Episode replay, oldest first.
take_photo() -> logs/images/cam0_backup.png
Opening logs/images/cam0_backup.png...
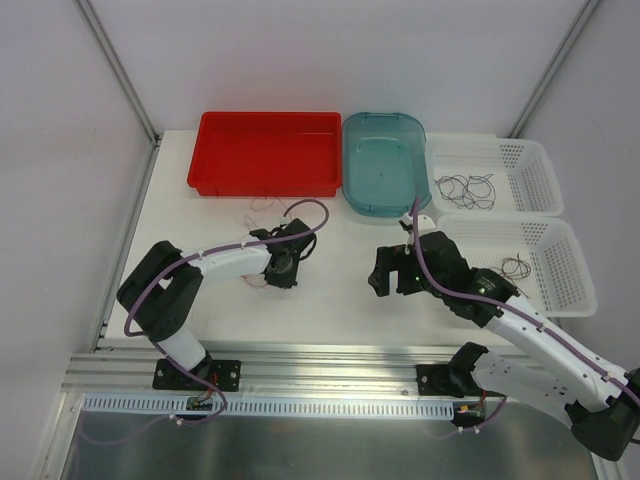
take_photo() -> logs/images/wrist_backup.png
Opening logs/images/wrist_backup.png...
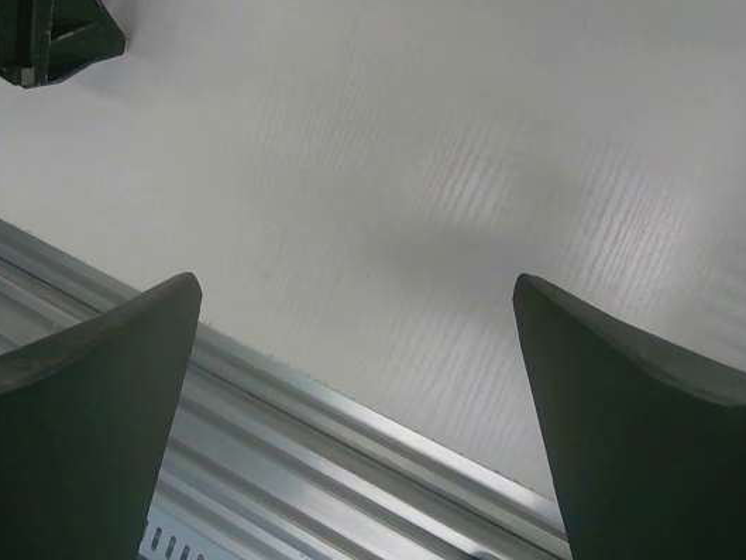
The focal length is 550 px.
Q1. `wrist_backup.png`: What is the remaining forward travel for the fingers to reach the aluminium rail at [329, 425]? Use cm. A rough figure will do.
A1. 3

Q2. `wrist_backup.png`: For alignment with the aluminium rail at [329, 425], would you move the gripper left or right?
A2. left

